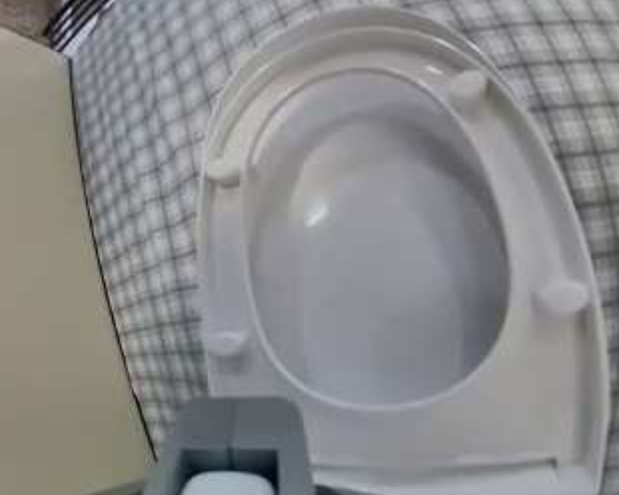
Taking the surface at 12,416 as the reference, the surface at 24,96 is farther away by 32.1 centimeters.
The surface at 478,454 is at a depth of 21.4 centimeters.
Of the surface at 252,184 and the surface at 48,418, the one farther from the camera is the surface at 48,418.
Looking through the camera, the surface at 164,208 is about 72.9 centimeters away.
